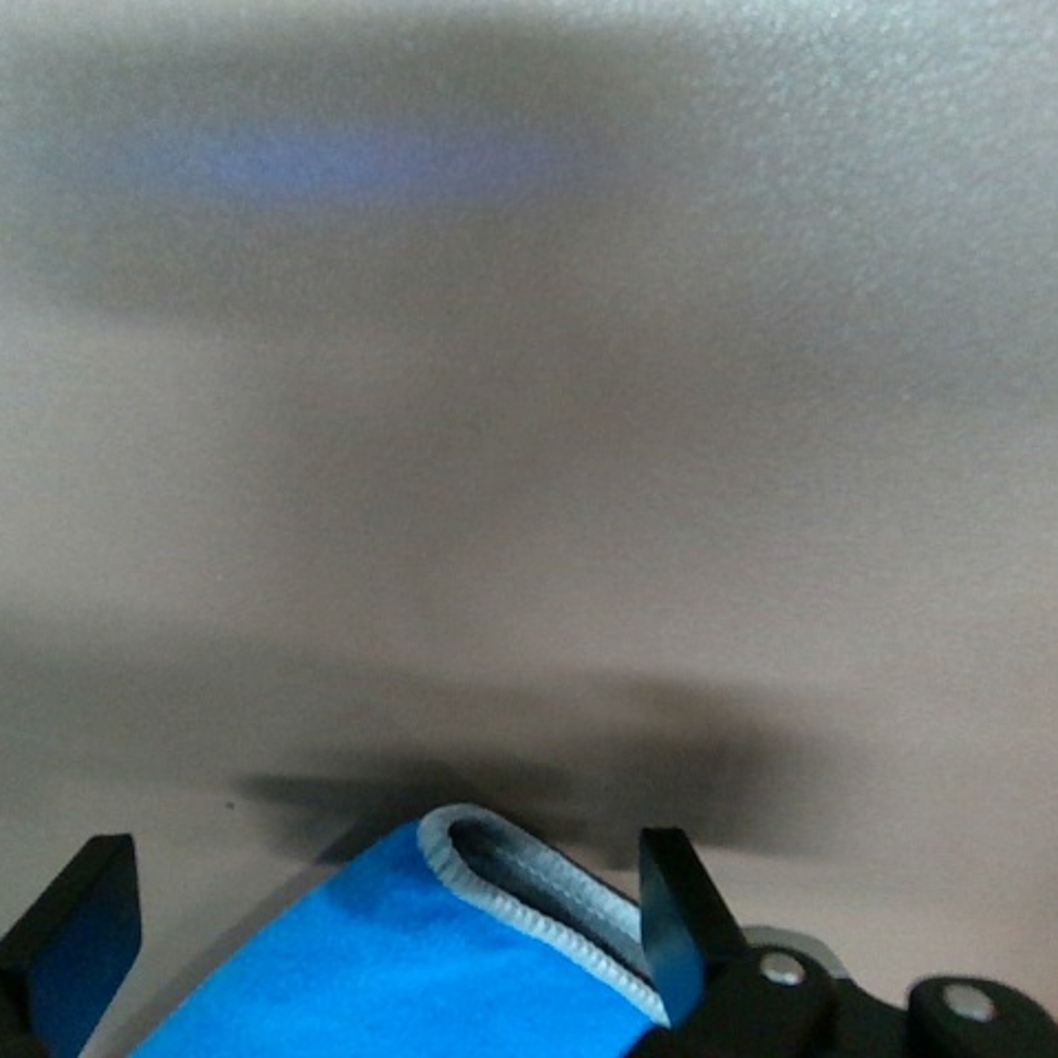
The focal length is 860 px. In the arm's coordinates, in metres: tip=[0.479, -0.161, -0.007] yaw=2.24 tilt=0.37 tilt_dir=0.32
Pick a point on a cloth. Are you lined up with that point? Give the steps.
Cloth: pixel (400, 973)
Where the gripper would land: (392, 842)
Gap right in the image ≈ 0.004 m
Gap up in the image ≈ -0.018 m
Image right, in the arm's axes = (cos(yaw), sin(yaw)) = (cos(2.24), sin(2.24)) = (-0.620, 0.784)
Image up, in the arm's axes = (-sin(yaw), cos(yaw)) = (-0.784, -0.620)
Move = gap right × image right + gap up × image up = 0.004 × (-0.620, 0.784) + (-0.018) × (-0.784, -0.620) = (0.012, 0.014) m
Target = tip + move = (0.479, -0.161) + (0.012, 0.014) = (0.491, -0.147) m
Distance to move = √(0.012² + 0.014²) = 0.018 m
Lined up (within 0.02 m)? 0.018 < 0.02, so yes
